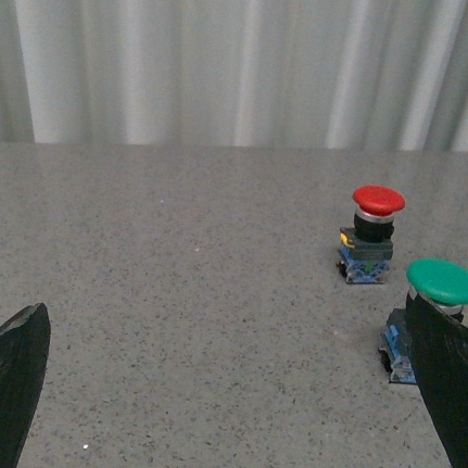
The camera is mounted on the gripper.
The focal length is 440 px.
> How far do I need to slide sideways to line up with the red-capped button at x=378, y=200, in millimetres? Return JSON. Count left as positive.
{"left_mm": -142}
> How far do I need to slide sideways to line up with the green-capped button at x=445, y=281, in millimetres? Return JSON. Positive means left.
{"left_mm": -142}
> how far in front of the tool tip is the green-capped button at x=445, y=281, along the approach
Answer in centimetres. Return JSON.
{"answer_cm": 11.8}
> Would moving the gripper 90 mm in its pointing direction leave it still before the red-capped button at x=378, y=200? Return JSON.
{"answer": true}
